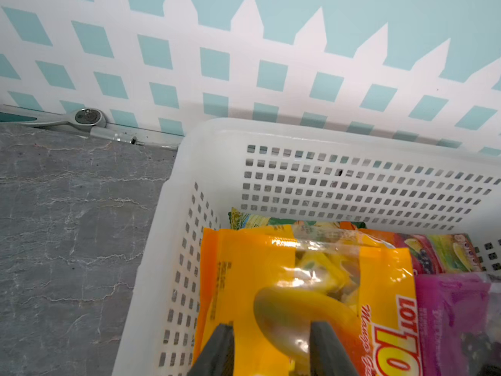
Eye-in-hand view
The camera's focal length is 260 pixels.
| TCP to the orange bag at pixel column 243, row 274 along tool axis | 6.9 cm. |
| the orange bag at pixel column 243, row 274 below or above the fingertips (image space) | Above. |
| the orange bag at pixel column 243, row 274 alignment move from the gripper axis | Left 1.7 cm, down 3.5 cm. |
